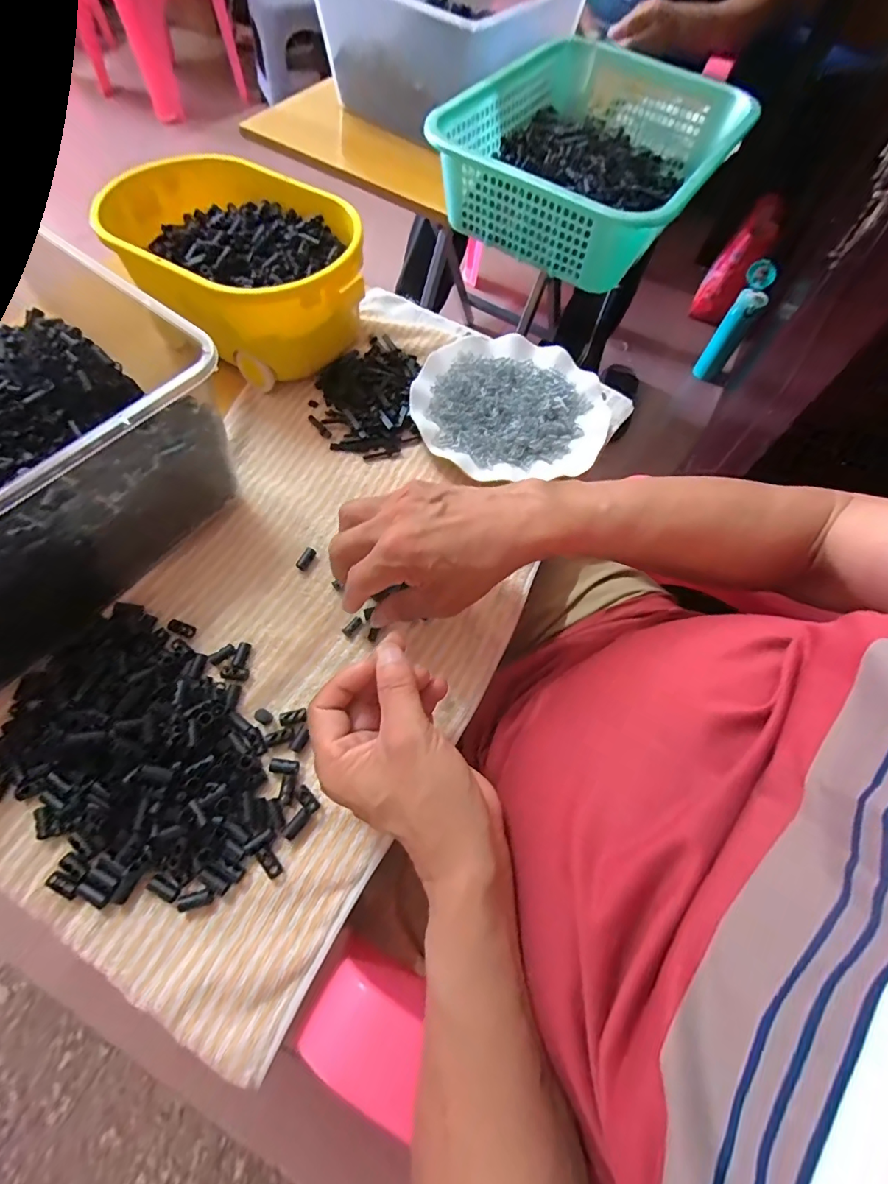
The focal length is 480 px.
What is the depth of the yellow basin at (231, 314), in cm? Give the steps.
Edges: (131, 168), (343, 352)
Actual size: about 26.6 cm
Size in the image = sqrt((343 - 131)^2 + (352 - 168)^2) = 281 px
Depth = focal length * actual size / size in the image = 480 * 26.6 / 281 = 45.4 cm
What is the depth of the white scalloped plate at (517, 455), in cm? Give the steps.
Edges: (409, 409), (611, 409)
Actual size: about 19.3 cm
Size in the image = 611 - 409 = 202 px
Depth = focal length * actual size / size in the image = 480 * 19.3 / 202 = 45.9 cm
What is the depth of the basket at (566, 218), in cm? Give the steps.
Edges: (446, 101), (680, 214)
Actual size: about 33.1 cm
Size in the image = sqrt((680 - 446)^2 + (214 - 101)^2) = 260 px
Depth = focal length * actual size / size in the image = 480 * 33.1 / 260 = 61.1 cm
